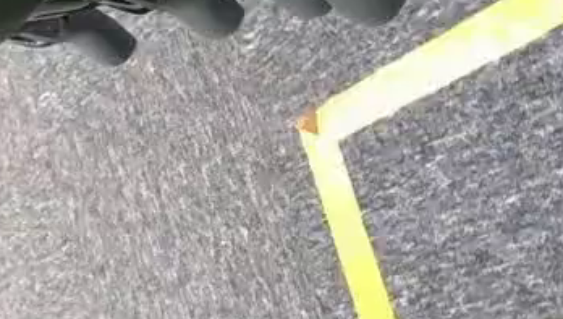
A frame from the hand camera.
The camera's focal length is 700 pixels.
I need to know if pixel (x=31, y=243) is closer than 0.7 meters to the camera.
No
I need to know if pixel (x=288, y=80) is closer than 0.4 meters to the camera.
No
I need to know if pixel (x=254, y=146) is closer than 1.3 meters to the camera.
Yes
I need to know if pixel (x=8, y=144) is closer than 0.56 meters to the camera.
No
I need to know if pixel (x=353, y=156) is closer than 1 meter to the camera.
Yes
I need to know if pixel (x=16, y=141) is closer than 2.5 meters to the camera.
Yes
